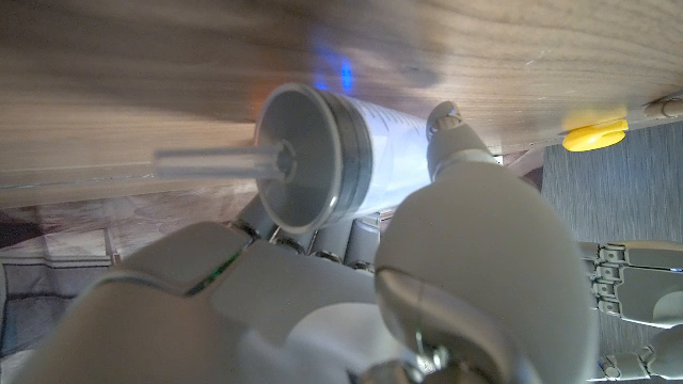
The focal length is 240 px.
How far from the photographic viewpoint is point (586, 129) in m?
0.41

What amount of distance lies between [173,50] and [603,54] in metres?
0.20

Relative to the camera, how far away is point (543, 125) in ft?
1.12

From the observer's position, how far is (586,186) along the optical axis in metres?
1.58

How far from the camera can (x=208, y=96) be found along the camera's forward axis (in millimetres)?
108

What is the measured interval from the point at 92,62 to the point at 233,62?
0.135 feet

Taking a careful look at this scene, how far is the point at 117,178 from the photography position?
0.28m

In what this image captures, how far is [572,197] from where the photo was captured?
164.5cm

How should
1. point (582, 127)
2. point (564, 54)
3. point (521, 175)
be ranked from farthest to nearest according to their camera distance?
point (521, 175)
point (582, 127)
point (564, 54)

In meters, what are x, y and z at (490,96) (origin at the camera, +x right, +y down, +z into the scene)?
(0.103, -0.068, 0.168)

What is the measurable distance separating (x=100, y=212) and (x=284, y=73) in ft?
2.01

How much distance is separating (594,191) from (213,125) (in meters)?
2.21

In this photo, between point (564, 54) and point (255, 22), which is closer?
point (255, 22)

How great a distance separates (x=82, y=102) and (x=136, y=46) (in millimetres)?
55

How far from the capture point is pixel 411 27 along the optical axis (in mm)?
80

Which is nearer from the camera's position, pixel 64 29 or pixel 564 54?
pixel 64 29

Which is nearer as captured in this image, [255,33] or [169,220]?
[255,33]

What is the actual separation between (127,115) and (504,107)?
0.26 metres

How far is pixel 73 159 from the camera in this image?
6.93 inches

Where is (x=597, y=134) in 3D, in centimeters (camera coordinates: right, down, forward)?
(42.9, -10.3, 40.3)

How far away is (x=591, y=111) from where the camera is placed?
0.28 metres

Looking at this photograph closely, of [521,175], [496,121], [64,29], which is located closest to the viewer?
[64,29]

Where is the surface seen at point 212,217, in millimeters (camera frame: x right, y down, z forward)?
(-299, 35, 534)
